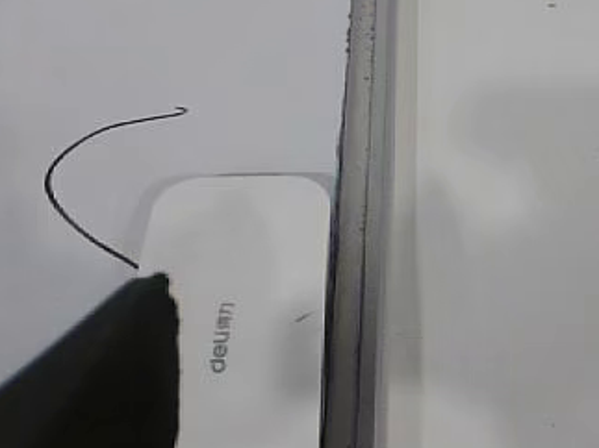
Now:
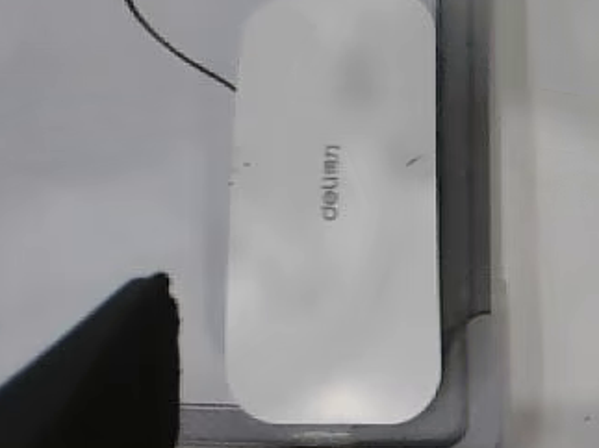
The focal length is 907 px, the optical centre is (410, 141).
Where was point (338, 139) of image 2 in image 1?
[233, 297]
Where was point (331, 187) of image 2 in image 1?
[222, 342]
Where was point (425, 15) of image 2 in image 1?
[323, 196]
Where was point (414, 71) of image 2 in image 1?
[308, 241]
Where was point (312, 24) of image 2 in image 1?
[217, 202]
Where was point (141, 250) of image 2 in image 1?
hidden
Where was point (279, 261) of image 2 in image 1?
hidden
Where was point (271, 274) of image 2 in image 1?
hidden
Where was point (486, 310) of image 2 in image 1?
out of view
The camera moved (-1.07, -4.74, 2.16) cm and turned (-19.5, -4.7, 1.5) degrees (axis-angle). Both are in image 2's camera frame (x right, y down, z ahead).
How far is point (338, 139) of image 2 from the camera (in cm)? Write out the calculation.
In image 1: (233, 297)
Lens distortion: small
With the camera's turn undone = (233, 297) rotated by (19.5, 4.7, -1.5) degrees = (310, -11)
Parallax in y = -11 - 139 = -150 px
Pixels from centre = -11 - 141 = -152 px
Depth = (focal length * move down - pixels from centre * move ahead) / parallax = (907 * (-4.74) - (-152) * 2.16) / (-150) = (-4299.18 - (-328.32)) / (-150) = -3970.86 / (-150) = 26.5 cm
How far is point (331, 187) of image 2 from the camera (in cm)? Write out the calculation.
In image 1: (222, 342)
Lens distortion: small
With the camera's turn undone = (222, 342) rotated by (19.5, 4.7, -1.5) degrees = (303, 33)
Parallax in y = 33 - 187 = -154 px
Pixels from centre = 33 - 141 = -108 px
Depth = (focal length * move down - pixels from centre * move ahead) / parallax = (907 * (-4.74) - (-108) * 2.16) / (-154) = (-4299.18 - (-233.28)) / (-154) = -4065.9 / (-154) = 26.4 cm
